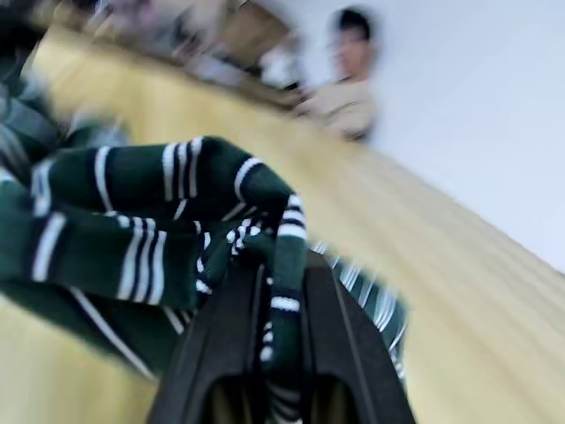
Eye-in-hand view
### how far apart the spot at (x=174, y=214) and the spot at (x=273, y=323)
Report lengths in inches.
2.5 in

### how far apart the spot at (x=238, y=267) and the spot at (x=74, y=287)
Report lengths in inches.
2.1 in

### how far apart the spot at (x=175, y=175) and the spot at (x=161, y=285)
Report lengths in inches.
1.7 in

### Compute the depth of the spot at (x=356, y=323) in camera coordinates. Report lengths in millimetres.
61 mm

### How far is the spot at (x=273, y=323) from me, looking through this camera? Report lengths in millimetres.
63 mm

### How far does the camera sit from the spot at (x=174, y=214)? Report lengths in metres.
0.104 m

